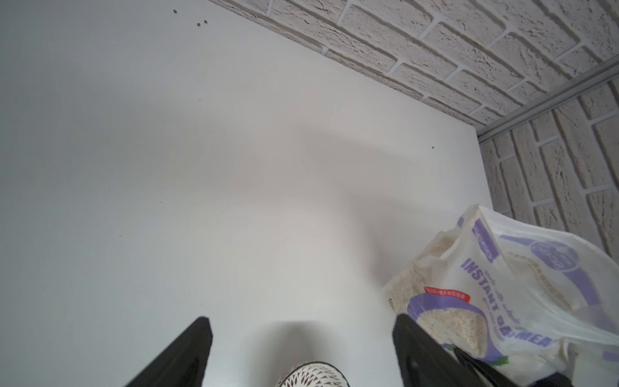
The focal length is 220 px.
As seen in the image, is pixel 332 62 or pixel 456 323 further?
pixel 332 62

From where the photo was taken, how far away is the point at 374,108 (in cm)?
50.7

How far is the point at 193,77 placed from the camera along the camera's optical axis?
352 mm

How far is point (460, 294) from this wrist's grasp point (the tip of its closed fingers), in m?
0.196

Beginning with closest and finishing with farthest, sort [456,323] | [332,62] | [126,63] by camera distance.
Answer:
[456,323] → [126,63] → [332,62]

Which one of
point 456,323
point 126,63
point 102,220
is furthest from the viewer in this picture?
point 126,63

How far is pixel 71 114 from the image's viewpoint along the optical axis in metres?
0.274

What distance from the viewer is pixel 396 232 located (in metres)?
0.429

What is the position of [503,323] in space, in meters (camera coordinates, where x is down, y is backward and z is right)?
(0.097, -0.179, 0.165)

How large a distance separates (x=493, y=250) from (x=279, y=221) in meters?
0.256

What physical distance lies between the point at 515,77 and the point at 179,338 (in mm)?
781

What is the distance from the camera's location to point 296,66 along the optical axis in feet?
1.470

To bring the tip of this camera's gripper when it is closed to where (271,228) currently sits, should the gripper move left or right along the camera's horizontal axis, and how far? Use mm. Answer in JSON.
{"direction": "left", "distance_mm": 52}

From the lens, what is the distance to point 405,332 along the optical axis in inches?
3.30

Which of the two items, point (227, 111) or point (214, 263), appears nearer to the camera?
point (214, 263)

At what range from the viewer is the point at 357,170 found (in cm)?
43.5

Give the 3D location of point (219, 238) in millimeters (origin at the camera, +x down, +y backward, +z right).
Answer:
(53, -302, -120)

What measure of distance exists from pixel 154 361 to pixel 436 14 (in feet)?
1.946

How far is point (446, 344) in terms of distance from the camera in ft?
0.821

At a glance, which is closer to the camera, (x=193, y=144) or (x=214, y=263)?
(x=214, y=263)

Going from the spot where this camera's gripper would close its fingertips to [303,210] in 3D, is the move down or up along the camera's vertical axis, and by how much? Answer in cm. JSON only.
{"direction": "up", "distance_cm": 3.1}

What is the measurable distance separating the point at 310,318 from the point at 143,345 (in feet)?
0.673

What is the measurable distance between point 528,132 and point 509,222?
63.4 cm

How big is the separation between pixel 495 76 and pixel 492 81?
14mm

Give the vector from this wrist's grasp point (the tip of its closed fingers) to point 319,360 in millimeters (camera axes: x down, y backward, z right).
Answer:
(167, -215, 20)

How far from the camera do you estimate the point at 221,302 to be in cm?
28.2

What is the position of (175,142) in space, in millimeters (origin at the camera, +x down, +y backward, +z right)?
(-76, -315, -188)
